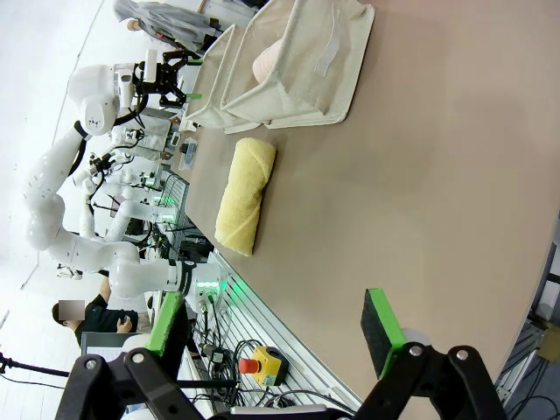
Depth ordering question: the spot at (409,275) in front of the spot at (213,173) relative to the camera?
yes
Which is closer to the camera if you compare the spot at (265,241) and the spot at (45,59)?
the spot at (265,241)
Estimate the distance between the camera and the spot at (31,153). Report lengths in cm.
353.6 cm
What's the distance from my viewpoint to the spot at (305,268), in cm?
46.7 cm
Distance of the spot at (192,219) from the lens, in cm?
108.1 cm
